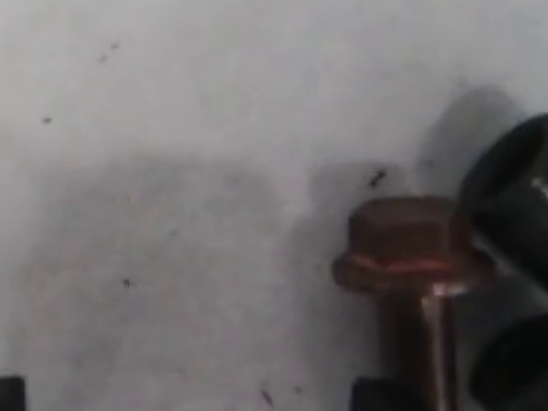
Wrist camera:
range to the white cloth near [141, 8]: 133 millimeters
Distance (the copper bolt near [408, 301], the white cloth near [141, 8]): 56 millimeters
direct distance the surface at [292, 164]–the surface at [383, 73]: 19 millimeters
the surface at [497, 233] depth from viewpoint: 129 millimeters
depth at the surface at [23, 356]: 135 millimeters
